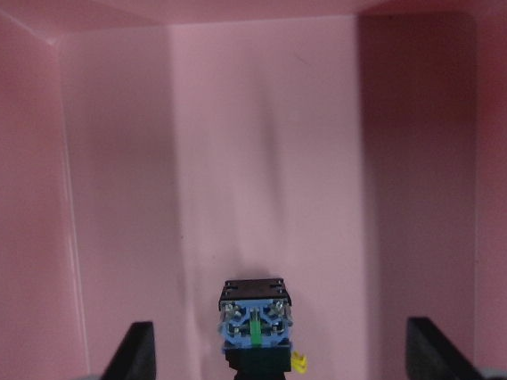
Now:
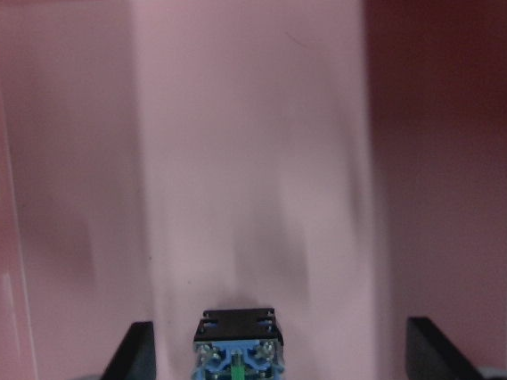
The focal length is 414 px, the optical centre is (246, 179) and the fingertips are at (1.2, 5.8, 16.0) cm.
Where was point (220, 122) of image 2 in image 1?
[239, 126]
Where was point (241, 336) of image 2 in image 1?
[258, 297]
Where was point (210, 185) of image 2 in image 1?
[231, 178]
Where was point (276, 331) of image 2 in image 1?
[286, 293]
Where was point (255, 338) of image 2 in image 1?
[269, 298]
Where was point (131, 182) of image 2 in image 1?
[166, 175]
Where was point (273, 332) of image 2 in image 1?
[283, 293]
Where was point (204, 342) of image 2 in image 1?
[228, 301]
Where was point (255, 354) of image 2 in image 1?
[269, 311]
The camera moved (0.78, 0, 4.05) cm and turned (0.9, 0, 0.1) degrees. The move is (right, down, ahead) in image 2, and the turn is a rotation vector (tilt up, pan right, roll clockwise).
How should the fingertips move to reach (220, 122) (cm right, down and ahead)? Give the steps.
In image 1: (239, 126)
Lens distortion: small
Corrected for the turn = (239, 126) rotated by (-0.9, 0, -0.1) degrees = (239, 133)
Shift in x = 239 - 220 = 19 px
Pixels from centre = 239 - 246 = -7 px
Depth = (focal length · move right - pixels from centre · move ahead) / shift = (414 · 0.78 - (-7) · 4.05) / 19 = (322.92 - (-28.35)) / 19 = 351.27 / 19 = 18.5 cm
Right of the camera = (x - centre x) · depth / focal length = (220 - 246) · 18.5 / 414 = -1.2 cm
Down from the camera = (y - centre y) · depth / focal length = (122 - 179) · 18.5 / 414 = -2.5 cm
Offset = (right, down, depth) - fingertips = (-1.2, -2.5, 18.5) - (1.2, 5.8, 16.0) = (-2.4, -8.3, 2.5) cm
Is that point where the fingertips would close? no
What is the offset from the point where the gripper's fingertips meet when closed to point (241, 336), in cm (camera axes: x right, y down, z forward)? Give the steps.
In image 1: (258, 297)
Lens distortion: small
Corrected for the turn = (258, 297) rotated by (-0.9, 0, -0.1) degrees = (258, 304)
Shift in y = 304 - 336 = -32 px
Pixels from centre = 304 - 179 = 125 px
Depth = (focal length · move down - pixels from centre · move ahead) / shift = (414 · 0 - 125 · 4.05) / (-32) = (0 - 506.25) / (-32) = -506.25 / (-32) = 15.8 cm
Right of the camera = (x - centre x) · depth / focal length = (241 - 246) · 15.8 / 414 = -0.2 cm
Down from the camera = (y - centre y) · depth / focal length = (336 - 179) · 15.8 / 414 = 6.0 cm
Offset = (right, down, depth) - fingertips = (-0.2, 6.0, 15.8) - (1.2, 5.8, 16.0) = (-1.4, 0.2, -0.2) cm
Is that point where the fingertips would close? yes
